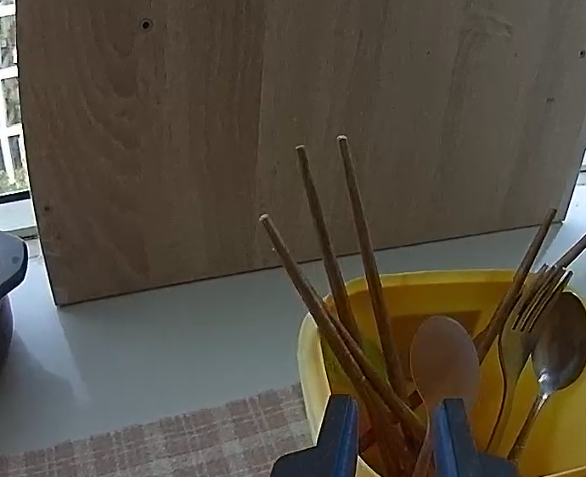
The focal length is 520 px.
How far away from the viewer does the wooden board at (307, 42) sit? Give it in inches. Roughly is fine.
It's about 14 inches away.
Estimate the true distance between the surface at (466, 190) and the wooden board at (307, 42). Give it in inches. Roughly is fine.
Approximately 9 inches.
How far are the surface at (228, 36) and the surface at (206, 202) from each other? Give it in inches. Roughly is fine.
Somewhere around 5 inches.
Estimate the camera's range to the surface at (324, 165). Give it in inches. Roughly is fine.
Somewhere near 17 inches.
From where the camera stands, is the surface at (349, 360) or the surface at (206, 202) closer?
The surface at (349, 360) is closest.
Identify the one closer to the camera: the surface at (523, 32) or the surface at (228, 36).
That's the surface at (228, 36).
